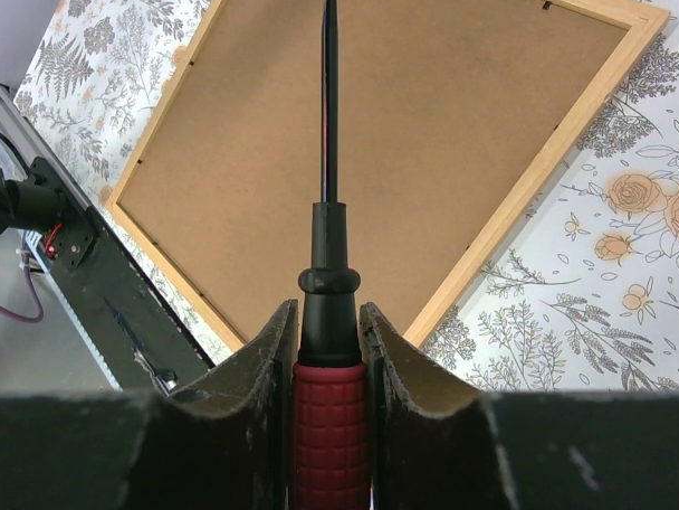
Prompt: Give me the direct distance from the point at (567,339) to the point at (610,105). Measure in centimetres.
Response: 17 centimeters

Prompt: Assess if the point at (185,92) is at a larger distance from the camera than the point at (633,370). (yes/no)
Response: yes

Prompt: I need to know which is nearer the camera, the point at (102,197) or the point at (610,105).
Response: the point at (610,105)

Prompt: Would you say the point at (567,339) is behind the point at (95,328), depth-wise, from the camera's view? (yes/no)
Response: no

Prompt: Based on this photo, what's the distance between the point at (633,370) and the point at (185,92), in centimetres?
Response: 51 centimeters

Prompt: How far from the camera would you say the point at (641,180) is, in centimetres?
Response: 30 centimeters

